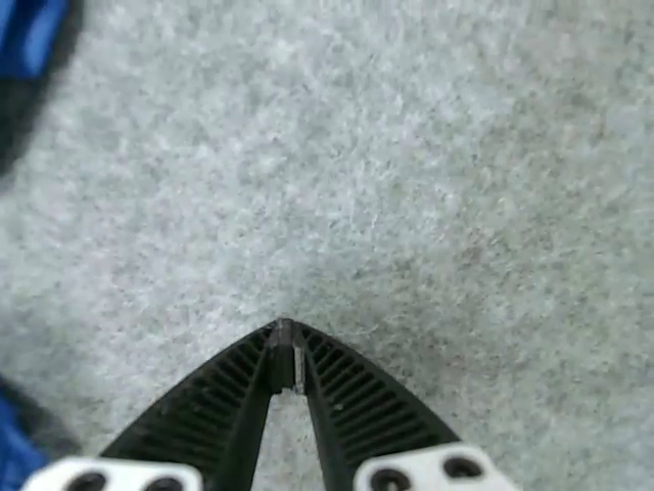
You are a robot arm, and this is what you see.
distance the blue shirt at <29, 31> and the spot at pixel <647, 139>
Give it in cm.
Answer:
Around 14.0 cm.
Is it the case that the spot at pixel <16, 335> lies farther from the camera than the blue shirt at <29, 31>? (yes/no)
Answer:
Yes.
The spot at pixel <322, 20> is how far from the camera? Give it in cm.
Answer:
Around 10.3 cm.
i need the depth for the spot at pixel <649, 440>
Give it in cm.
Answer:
Around 13.6 cm.
